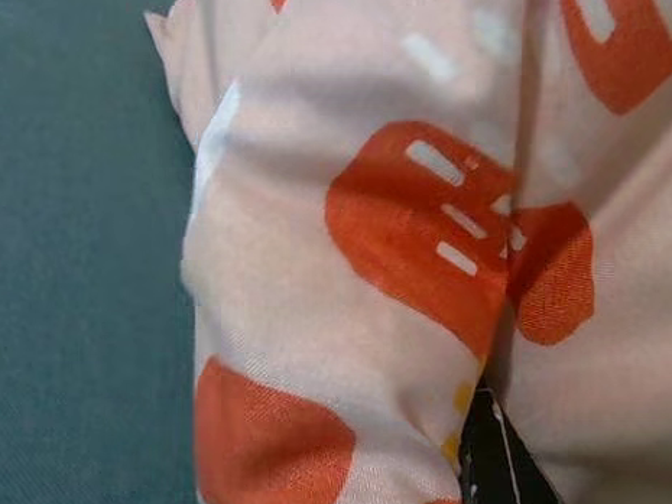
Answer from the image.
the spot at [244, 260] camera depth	0.085m
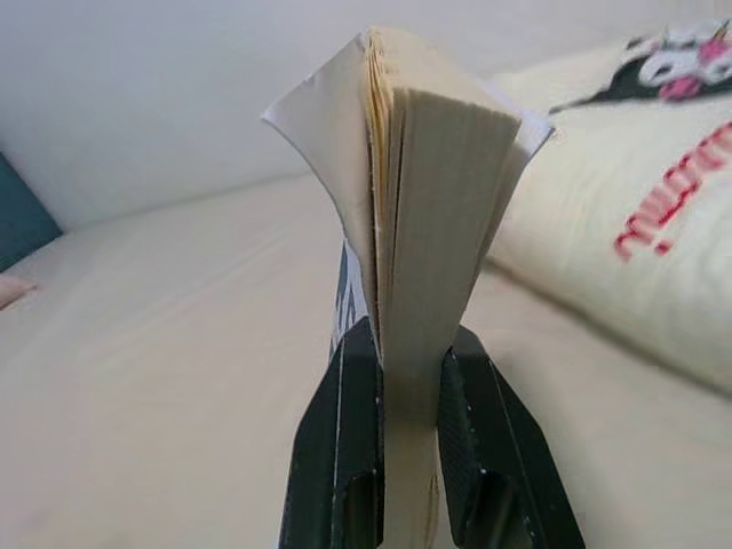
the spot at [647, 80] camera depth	0.566m
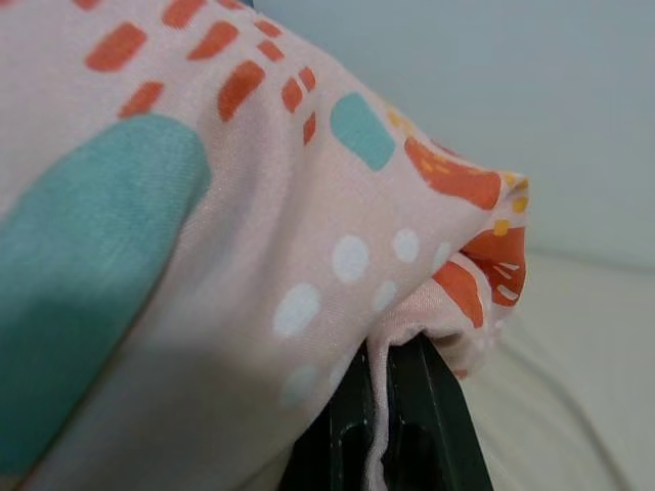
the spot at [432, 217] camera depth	0.078m
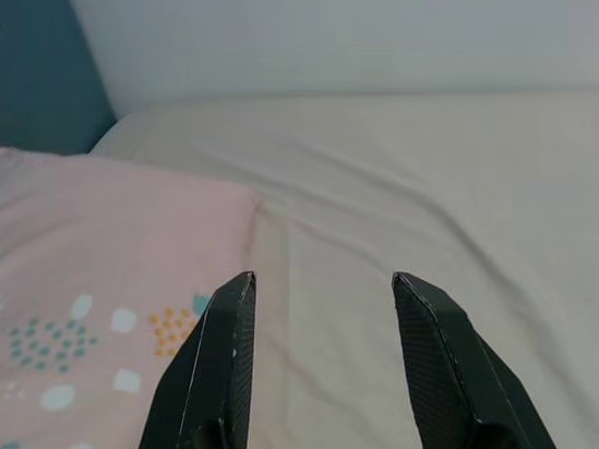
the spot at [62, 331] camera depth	0.331m
